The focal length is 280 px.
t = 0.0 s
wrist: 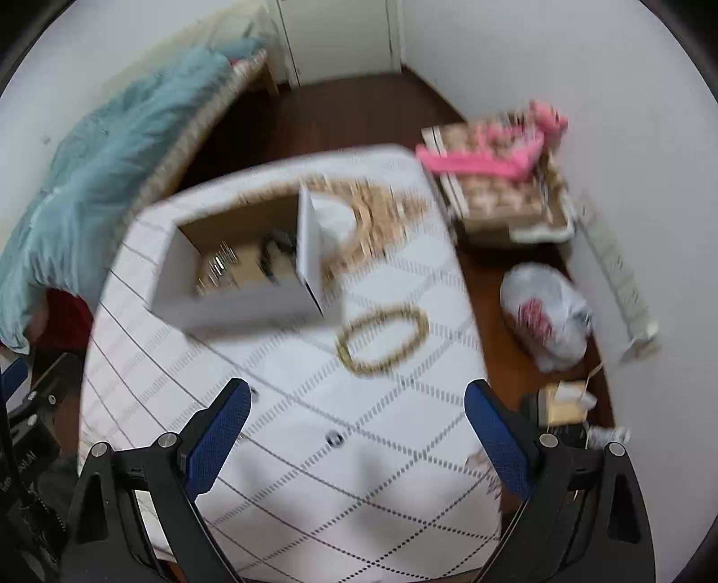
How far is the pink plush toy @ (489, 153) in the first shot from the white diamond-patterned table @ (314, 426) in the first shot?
Around 861mm, point to point.
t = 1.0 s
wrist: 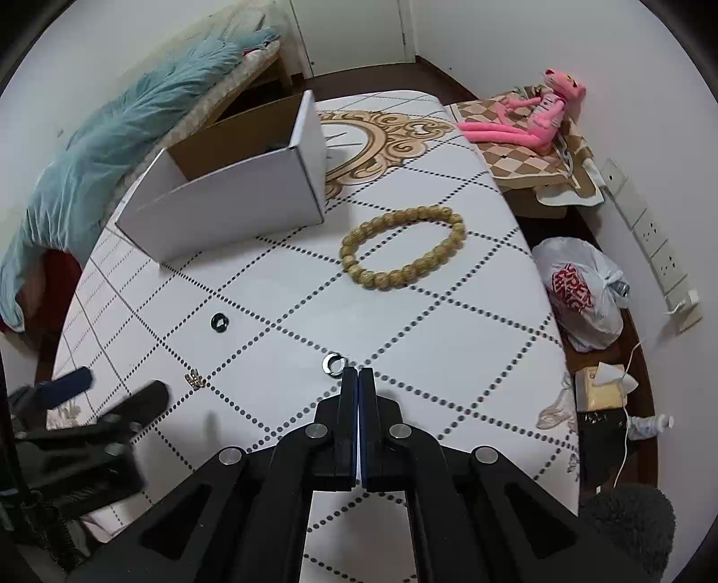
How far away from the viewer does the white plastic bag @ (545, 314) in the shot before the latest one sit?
It's roughly 505mm from the lens.
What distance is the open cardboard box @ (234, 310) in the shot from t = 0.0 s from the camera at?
It's roughly 247mm from the lens.
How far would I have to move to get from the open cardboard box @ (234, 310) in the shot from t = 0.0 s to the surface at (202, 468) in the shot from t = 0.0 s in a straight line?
Approximately 201mm.
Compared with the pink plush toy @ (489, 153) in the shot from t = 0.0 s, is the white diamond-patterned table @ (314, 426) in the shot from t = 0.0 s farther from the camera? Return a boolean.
false
